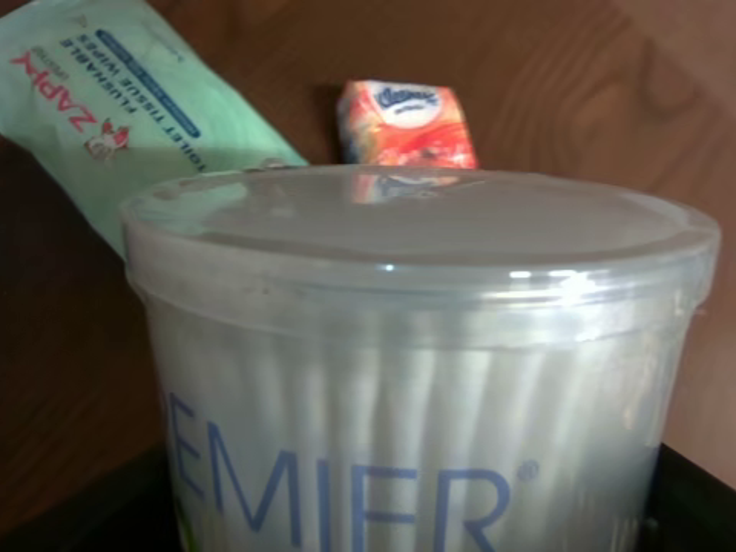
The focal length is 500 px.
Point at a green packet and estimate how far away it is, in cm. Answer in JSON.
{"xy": [77, 74], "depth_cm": 16.3}
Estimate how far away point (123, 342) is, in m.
0.168
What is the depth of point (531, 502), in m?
0.062
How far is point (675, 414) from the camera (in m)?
0.262
